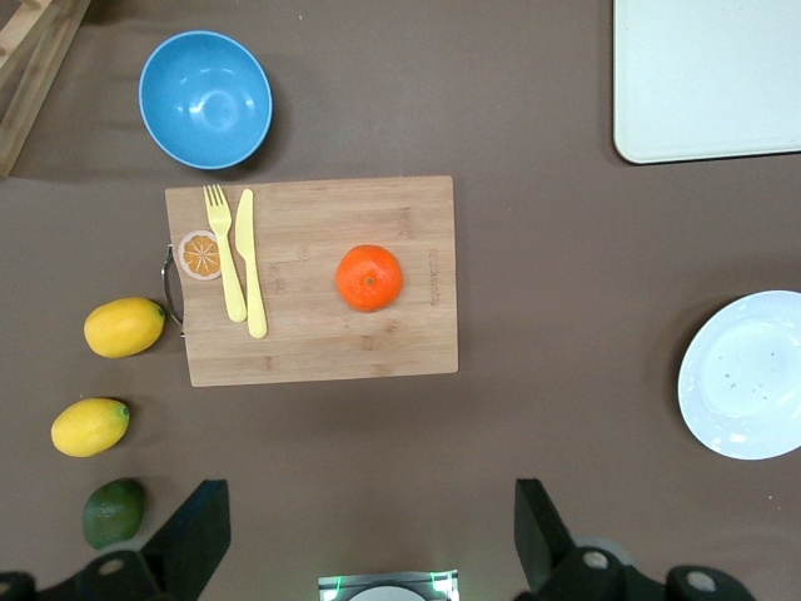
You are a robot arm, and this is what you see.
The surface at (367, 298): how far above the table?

It's 0.068 m up.

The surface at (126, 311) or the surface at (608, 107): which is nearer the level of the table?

It's the surface at (608, 107).

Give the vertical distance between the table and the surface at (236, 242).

It's 0.017 m up.

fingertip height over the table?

The drop is 0.438 m.

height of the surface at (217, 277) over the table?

Its height is 0.016 m.

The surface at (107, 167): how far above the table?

Its height is 0.000 m.

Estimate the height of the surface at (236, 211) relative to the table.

Its height is 0.015 m.

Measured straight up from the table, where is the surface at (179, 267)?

It's 0.015 m up.

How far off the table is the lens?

The camera is at 0.589 m.

